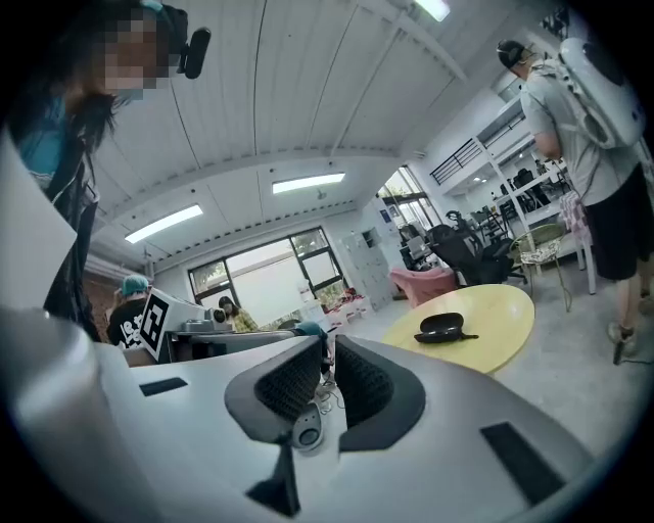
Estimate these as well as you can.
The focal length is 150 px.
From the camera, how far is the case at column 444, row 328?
0.44 m.
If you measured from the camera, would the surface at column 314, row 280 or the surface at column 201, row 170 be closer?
The surface at column 201, row 170.
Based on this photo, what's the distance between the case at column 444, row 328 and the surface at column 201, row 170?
2.57 m.
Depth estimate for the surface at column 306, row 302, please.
3.03 m.
